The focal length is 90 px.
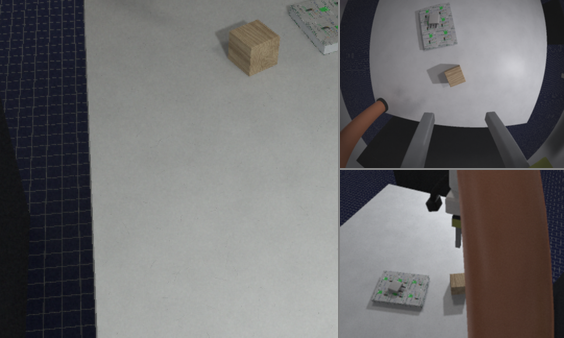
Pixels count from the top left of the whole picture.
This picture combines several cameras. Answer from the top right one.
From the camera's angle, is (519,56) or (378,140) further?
(378,140)

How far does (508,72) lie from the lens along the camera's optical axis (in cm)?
33.3

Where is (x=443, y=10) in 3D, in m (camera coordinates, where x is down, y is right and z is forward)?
(-0.276, -0.032, 0.257)

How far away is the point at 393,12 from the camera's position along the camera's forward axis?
10.55 inches

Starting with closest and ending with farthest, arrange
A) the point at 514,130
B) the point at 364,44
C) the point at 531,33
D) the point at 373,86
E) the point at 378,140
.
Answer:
the point at 531,33 < the point at 373,86 < the point at 378,140 < the point at 364,44 < the point at 514,130

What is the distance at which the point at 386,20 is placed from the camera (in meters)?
0.280

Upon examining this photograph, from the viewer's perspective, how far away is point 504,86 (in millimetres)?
350

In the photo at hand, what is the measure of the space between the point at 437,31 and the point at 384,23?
0.995 ft

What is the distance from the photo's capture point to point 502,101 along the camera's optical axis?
372 millimetres

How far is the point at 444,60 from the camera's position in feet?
1.091

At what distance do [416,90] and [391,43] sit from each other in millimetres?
251

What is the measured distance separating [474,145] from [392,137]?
62.2 cm

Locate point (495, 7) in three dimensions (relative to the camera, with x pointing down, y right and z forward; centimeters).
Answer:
(-32.7, 18.3, 25.2)

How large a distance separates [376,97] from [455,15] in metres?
0.596

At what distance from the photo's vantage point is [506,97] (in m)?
0.366

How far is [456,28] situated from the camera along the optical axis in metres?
0.295

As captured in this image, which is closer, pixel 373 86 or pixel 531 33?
pixel 531 33
